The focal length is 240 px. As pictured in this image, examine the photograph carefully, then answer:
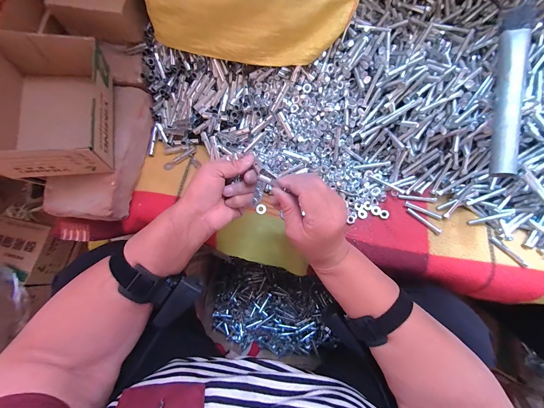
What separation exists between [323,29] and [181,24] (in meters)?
0.199

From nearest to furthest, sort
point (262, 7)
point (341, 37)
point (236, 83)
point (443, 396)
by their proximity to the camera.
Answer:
1. point (443, 396)
2. point (262, 7)
3. point (341, 37)
4. point (236, 83)

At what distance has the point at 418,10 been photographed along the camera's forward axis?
15.24 inches

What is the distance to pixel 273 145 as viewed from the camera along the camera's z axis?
404 mm

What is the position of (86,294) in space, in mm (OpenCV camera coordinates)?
(-200, 98, 256)

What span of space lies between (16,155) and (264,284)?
0.556 m

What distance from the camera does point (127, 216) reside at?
1.318ft

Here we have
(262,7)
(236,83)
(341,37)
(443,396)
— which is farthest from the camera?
(236,83)

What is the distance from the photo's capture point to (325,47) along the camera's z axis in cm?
33.4

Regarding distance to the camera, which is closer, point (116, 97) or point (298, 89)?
point (298, 89)

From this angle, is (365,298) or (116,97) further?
(116,97)

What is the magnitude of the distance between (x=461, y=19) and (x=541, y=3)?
3.66 inches

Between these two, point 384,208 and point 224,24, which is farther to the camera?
point 384,208

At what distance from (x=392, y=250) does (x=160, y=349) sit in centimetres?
35.9

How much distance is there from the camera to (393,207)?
38.2cm

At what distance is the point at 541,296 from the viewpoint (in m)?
0.364

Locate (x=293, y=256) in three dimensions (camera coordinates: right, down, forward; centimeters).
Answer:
(3.5, 8.5, 38.8)

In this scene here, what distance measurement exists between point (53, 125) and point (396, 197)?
0.579m

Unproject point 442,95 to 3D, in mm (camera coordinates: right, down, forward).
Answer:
(239, -152, 333)

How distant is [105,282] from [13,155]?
19.3cm

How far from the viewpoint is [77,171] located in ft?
1.141

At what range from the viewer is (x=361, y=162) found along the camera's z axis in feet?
1.283

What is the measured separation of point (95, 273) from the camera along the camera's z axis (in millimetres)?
276
